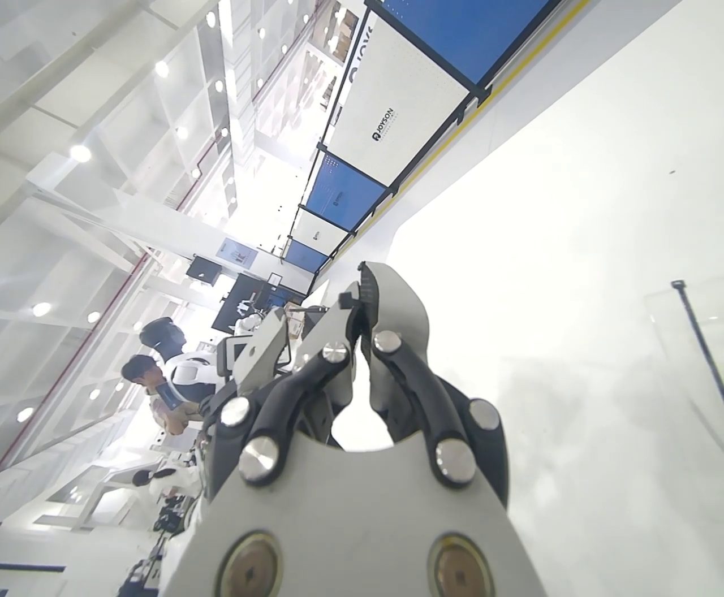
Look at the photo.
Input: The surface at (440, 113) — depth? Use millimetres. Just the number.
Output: 2165
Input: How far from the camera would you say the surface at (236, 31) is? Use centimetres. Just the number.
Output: 396.1
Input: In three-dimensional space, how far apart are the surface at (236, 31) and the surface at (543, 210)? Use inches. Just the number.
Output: 228.3
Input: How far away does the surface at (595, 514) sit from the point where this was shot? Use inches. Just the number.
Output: 6.6
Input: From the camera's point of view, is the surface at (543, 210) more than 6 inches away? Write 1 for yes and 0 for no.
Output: 1
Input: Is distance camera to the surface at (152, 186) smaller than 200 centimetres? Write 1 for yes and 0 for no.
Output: 0
